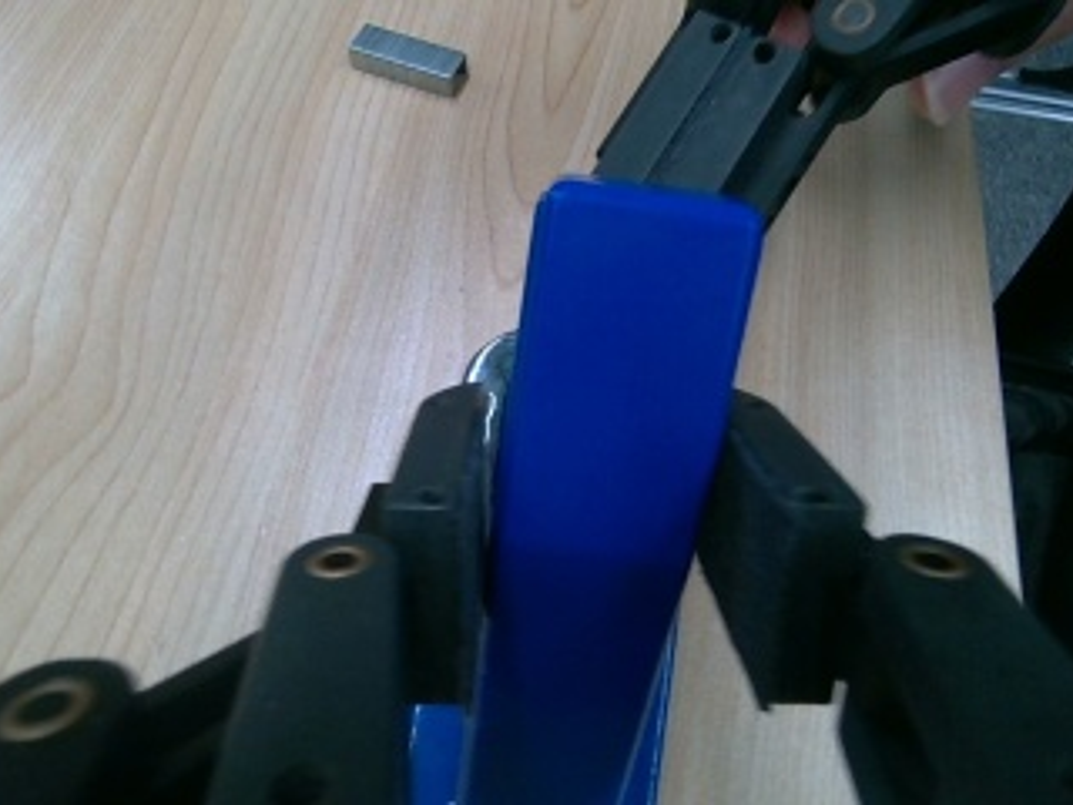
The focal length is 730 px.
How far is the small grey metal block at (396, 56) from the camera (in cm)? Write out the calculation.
Actual size ≈ 3.9 cm
Edges: (350, 42), (465, 78)
Size in pixels = √((465 − 350)² + (78 − 42)²) = 121 px
Depth = focal length × actual size / size in pixels = 730 × 3.9 / 121 = 23.5 cm
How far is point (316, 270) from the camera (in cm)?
20.1
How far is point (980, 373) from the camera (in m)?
0.19
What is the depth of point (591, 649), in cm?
8.5
